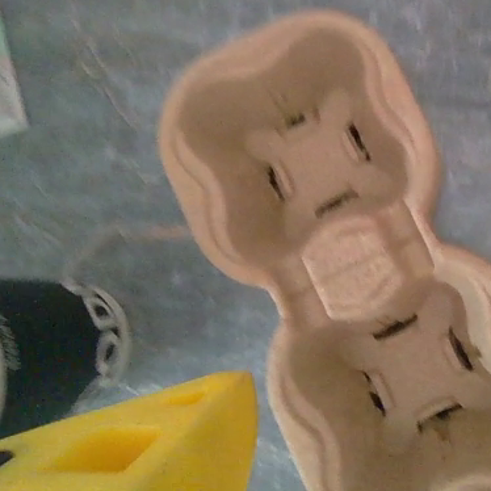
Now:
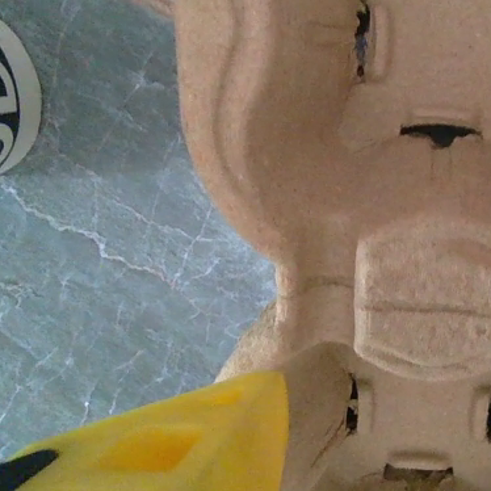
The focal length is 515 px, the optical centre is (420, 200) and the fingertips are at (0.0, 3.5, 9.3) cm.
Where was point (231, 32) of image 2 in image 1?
[203, 193]
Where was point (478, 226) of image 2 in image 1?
[351, 218]
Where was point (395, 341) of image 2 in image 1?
[341, 294]
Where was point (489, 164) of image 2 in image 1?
[363, 203]
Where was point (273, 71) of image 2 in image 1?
[229, 203]
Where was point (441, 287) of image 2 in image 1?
[347, 254]
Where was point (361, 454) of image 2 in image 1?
[399, 426]
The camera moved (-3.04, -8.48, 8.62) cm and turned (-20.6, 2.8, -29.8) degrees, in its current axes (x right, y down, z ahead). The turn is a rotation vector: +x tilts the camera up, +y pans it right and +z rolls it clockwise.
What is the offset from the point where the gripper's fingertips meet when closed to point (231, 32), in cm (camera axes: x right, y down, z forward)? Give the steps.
Match in image 1: (203, 193)
Lens distortion: small
Corrected for the turn = (203, 193) rotated by (20.6, -2.8, 29.8) degrees = (235, -130)
Disparity in y = -130 - 32 = -162 px
Pixels from centre = -130 - 200 = -330 px
Depth = (focal length * move down - pixels from centre * move ahead) / disparity = (515 * (-8.48) - (-330) * 8.62) / (-162) = (-4367.2 - (-2844.6)) / (-162) = -1522.6 / (-162) = 9.4 cm
Right of the camera = (x - centre x) * depth / focal length = (231 - 420) * 9.4 / 515 = -3.4 cm
Down from the camera = (y - centre y) * depth / focal length = (32 - 200) * 9.4 / 515 = -3.1 cm
From the fingertips = (right, down, depth) - fingertips = (-3.4, -3.1, 9.4) - (0.0, 3.5, 9.3) = (-3.4, -6.6, 0.1) cm
Between the fingers? no
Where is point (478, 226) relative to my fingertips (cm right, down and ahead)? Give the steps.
Match in image 1: (351, 218)
Lens distortion: small
Corrected for the turn = (351, 218) rotated by (20.6, -2.8, 29.8) degrees = (371, -13)
Disparity in y = -13 - 226 = -239 px
Pixels from centre = -13 - 200 = -213 px
Depth = (focal length * move down - pixels from centre * move ahead) / disparity = (515 * (-8.48) - (-213) * 8.62) / (-239) = (-4367.2 - (-1836.06)) / (-239) = -2531.14 / (-239) = 10.6 cm
Right of the camera = (x - centre x) * depth / focal length = (478 - 420) * 10.6 / 515 = 1.2 cm
Down from the camera = (y - centre y) * depth / focal length = (226 - 200) * 10.6 / 515 = 0.5 cm
From the fingertips = (right, down, depth) - fingertips = (1.2, 0.5, 10.6) - (0.0, 3.5, 9.3) = (1.2, -3.0, 1.3) cm
Between the fingers? no
